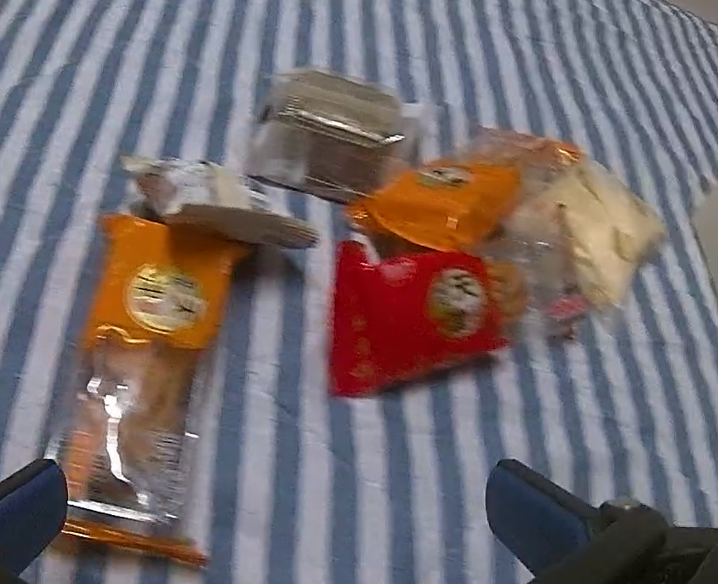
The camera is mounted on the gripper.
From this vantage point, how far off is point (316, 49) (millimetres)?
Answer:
372 mm.
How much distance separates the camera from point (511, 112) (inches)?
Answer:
I'd estimate 15.2 in.
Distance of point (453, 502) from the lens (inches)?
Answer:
9.2 in, roughly.
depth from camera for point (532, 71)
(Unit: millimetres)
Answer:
Looks like 416 mm.
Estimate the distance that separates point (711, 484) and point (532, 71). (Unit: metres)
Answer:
About 0.290 m apart.
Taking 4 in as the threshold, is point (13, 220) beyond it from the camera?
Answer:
yep
